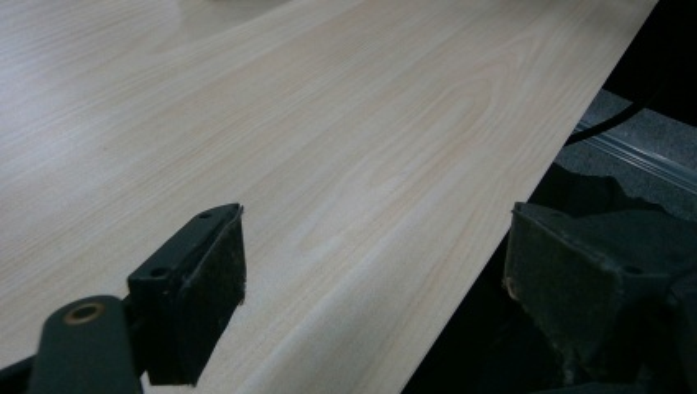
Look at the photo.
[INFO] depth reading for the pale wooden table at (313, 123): 8.1 in.
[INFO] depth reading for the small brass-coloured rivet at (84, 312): 2.4 in.
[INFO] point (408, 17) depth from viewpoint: 11.5 in.
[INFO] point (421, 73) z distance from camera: 9.6 in.
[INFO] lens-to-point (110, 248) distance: 6.0 in.
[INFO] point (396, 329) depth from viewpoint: 5.5 in.
